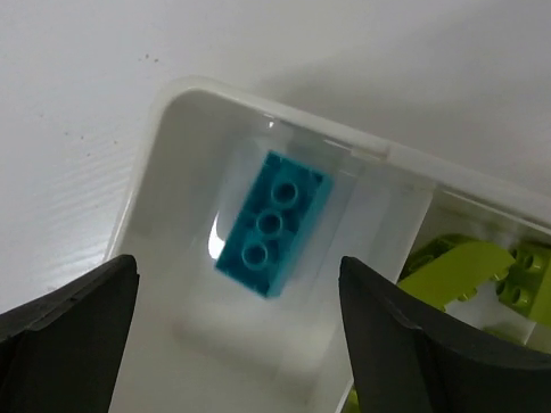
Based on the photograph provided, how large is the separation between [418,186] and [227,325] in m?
0.129

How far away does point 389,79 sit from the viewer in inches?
8.89

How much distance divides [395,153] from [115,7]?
179 mm

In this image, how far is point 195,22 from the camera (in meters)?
0.231

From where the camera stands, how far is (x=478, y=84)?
0.731 feet

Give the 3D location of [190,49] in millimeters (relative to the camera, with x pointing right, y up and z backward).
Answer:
(-45, 82, -233)

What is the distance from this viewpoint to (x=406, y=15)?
223 millimetres

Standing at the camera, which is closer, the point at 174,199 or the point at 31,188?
the point at 174,199

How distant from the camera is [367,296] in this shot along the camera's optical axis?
0.377ft

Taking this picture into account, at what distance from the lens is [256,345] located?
0.792 feet

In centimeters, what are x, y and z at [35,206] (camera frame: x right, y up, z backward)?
(-13.7, 0.0, -24.7)

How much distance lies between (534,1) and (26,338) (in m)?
0.250

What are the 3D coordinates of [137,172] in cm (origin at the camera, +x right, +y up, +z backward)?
(-4.6, 1.1, -14.6)

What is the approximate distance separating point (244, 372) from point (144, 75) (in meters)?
0.169

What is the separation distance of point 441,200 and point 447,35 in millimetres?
87

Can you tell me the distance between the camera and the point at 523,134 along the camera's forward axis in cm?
22.3

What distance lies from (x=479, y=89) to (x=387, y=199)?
70 mm

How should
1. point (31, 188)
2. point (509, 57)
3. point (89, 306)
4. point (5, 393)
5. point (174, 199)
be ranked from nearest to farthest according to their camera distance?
1. point (5, 393)
2. point (89, 306)
3. point (174, 199)
4. point (509, 57)
5. point (31, 188)

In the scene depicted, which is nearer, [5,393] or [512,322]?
[5,393]

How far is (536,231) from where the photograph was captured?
19.7 centimetres

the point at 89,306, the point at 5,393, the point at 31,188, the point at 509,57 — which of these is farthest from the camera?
the point at 31,188

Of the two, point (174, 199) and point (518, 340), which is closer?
point (174, 199)

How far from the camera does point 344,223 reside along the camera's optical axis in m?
0.233
